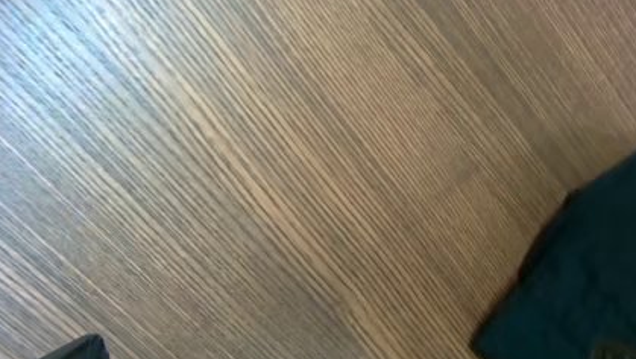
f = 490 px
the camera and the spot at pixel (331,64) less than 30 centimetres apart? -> yes
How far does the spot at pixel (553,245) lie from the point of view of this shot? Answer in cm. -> Around 25.0 centimetres.
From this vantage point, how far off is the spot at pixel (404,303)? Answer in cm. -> 22.9 centimetres from the camera.
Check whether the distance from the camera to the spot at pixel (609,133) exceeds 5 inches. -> yes
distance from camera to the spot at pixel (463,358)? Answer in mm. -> The camera is 237 millimetres from the spot at pixel (463,358).
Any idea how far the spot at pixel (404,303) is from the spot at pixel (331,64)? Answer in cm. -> Roughly 11.5 centimetres.
